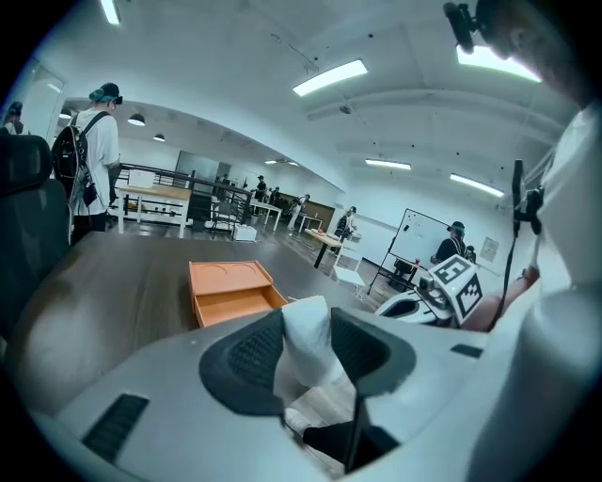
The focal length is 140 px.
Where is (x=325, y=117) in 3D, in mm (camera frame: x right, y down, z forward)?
(545, -3054, 2821)

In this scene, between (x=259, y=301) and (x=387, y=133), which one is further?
(x=387, y=133)

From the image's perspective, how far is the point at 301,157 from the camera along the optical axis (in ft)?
12.287

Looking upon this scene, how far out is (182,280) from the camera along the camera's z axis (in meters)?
0.400

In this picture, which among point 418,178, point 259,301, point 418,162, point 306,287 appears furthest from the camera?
point 418,178

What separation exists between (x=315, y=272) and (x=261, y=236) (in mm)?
3092

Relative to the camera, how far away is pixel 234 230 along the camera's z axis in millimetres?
2665

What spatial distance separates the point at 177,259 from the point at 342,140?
502.2cm

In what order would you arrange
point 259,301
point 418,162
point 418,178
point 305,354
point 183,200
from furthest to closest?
1. point 418,178
2. point 418,162
3. point 183,200
4. point 259,301
5. point 305,354

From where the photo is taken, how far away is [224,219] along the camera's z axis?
2.748 m

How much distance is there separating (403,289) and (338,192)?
4.308 meters

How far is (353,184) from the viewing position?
17.432 ft

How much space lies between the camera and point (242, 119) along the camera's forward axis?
2424 mm

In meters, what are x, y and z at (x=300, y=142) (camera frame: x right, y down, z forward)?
(-0.088, -2.804, 3.557)

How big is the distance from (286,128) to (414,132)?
3093 mm

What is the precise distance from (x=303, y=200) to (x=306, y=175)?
1.265 meters

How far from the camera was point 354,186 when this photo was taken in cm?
528.3

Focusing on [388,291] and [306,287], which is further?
[388,291]

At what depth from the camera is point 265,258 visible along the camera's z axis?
799 mm

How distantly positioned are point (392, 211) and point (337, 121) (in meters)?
3.303

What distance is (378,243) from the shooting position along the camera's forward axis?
4.673m

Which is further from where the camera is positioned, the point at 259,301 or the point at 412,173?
the point at 412,173

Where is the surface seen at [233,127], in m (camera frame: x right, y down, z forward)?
(-1.505, -2.463, 2.407)
